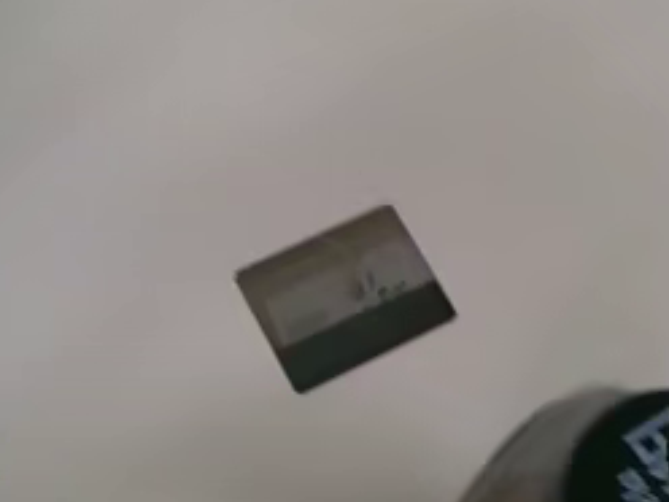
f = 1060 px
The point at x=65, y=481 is 0mm above the work surface.
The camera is 327mm above the work surface.
